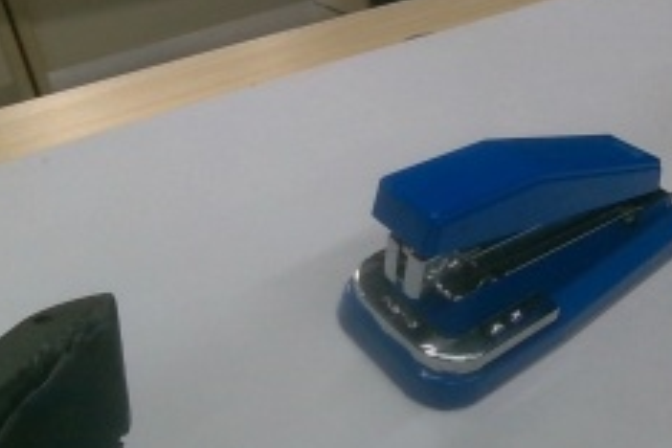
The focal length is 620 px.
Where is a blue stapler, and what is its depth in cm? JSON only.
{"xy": [535, 222], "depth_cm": 17.9}
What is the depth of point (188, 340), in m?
0.198
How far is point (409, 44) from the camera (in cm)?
36.7
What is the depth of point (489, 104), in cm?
31.3
